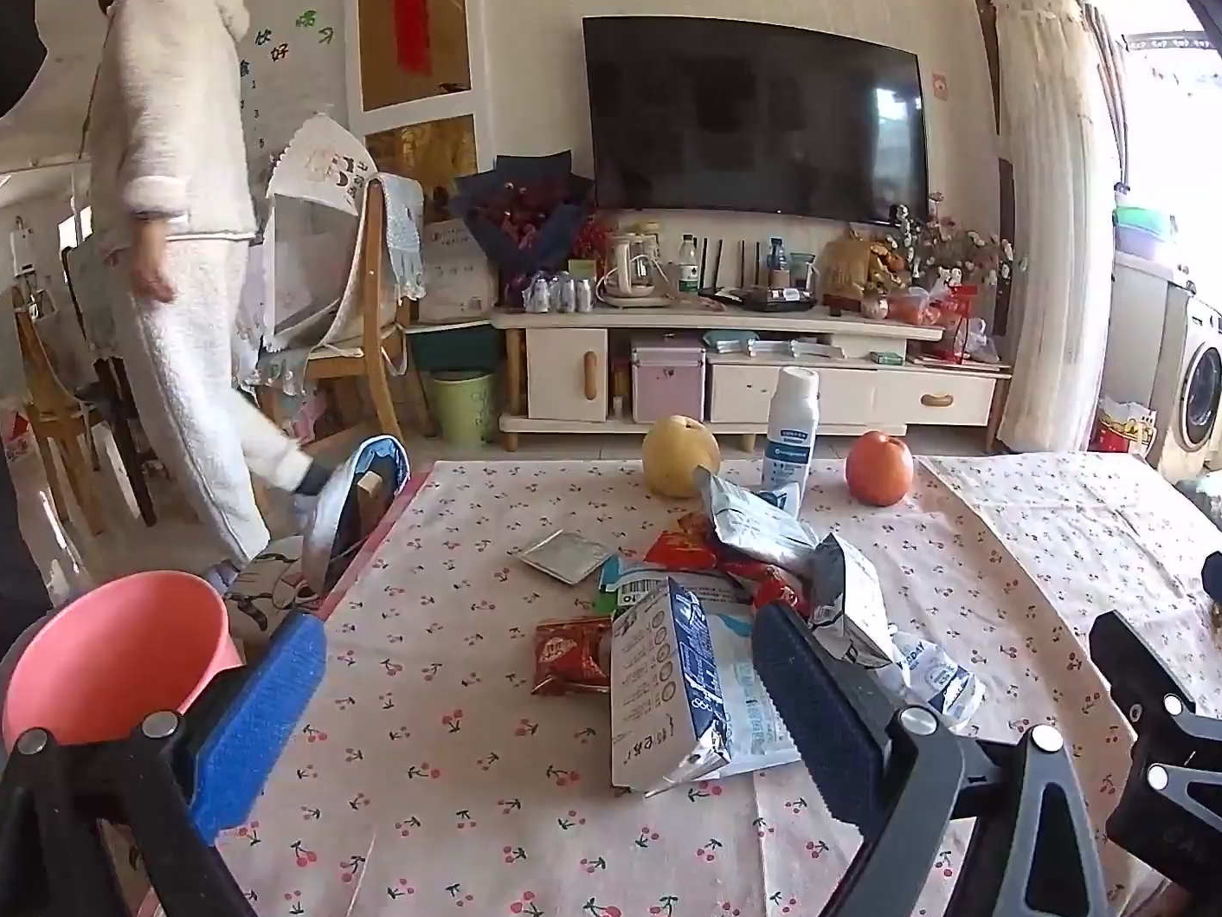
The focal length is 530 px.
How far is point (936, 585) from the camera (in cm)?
35.4
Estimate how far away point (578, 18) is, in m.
1.345
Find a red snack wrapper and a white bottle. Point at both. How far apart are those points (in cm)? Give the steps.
Red snack wrapper: at (571, 662), depth ≈ 31.4 cm
White bottle: at (793, 424), depth ≈ 46.2 cm
Difference in the image plane ≈ 27.3 cm
Depth difference = 46.2 - 31.4 = 14.8 cm
Total distance = √(difference in the image plane² + depth difference²) = √(27.3² + 14.8²) = 31.1 cm
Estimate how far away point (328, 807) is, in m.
0.237
